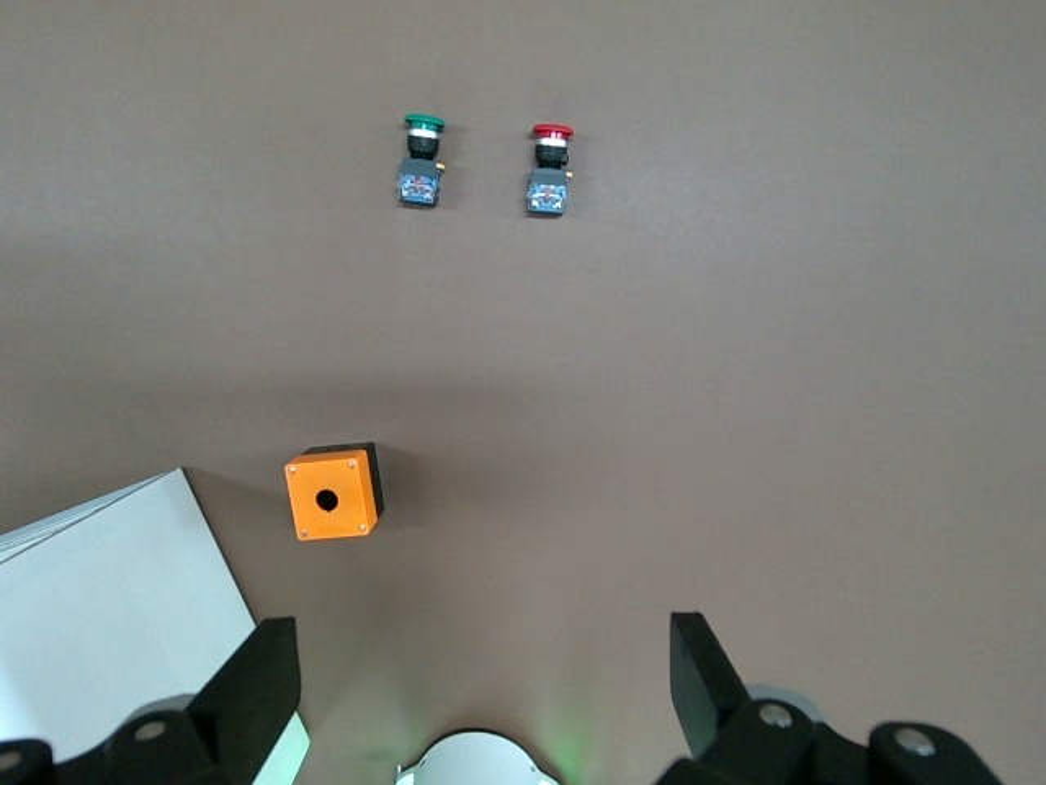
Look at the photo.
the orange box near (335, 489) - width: 3.3 inches.
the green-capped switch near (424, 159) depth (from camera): 23.2 inches.
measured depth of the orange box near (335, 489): 23.8 inches.
